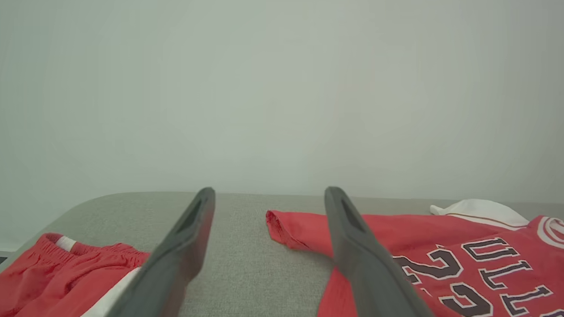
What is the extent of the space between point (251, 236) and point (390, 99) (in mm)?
449

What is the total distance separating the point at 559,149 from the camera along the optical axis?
67.4 cm

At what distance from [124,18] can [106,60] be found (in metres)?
0.09

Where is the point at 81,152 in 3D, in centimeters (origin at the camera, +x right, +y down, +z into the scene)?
(-47.2, -1.6, 61.0)

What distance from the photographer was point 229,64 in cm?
57.8

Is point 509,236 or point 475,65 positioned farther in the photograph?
point 475,65

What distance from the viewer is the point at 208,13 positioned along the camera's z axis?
0.55m

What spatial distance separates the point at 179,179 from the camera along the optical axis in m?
0.64

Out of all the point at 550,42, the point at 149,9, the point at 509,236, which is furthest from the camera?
the point at 550,42

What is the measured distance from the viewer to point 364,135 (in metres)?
0.64

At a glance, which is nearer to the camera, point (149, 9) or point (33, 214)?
point (149, 9)

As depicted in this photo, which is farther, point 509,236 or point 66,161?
point 66,161

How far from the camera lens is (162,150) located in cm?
62.0

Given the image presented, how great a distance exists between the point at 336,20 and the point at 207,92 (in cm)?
29.6

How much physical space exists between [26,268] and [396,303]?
35.7 cm

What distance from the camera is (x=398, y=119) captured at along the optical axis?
24.90 inches

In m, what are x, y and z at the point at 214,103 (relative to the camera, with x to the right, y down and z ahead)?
(-0.146, -0.119, 0.598)

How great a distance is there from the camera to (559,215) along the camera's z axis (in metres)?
0.46

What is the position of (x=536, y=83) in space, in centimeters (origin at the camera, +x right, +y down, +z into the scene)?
(56.1, -16.5, 62.7)

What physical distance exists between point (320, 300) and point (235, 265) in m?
0.10

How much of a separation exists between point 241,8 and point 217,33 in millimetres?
66

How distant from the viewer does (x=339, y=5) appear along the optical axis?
1.845 feet

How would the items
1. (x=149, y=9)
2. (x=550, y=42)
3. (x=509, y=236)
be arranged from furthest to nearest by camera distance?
(x=550, y=42) → (x=149, y=9) → (x=509, y=236)
